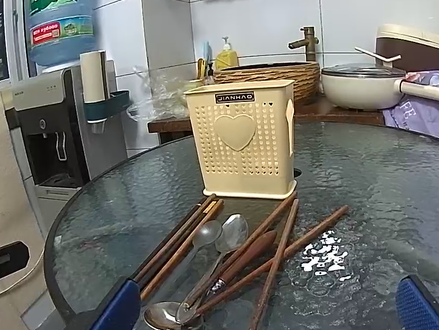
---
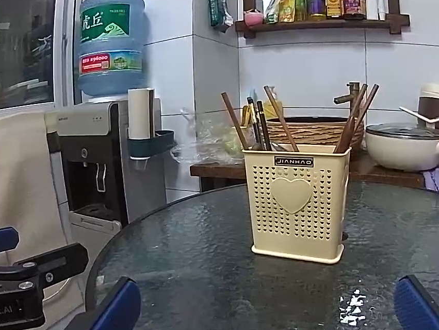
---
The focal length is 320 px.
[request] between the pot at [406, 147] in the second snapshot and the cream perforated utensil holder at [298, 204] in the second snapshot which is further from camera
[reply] pot
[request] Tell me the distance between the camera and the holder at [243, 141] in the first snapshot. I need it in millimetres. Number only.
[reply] 420
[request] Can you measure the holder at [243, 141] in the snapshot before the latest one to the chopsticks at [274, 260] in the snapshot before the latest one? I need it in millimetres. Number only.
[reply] 179
